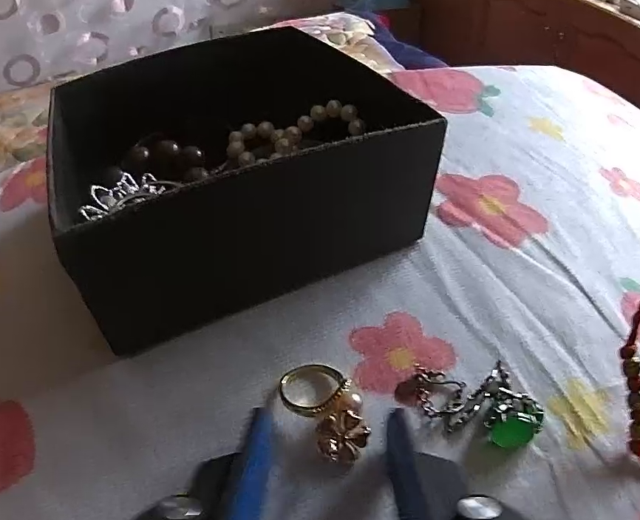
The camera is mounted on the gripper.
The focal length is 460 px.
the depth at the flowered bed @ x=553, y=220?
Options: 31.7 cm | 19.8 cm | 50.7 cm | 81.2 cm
19.8 cm
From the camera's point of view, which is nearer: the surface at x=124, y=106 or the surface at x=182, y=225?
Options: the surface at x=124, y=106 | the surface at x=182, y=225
the surface at x=182, y=225
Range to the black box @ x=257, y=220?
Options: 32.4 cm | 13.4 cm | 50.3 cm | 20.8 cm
13.4 cm
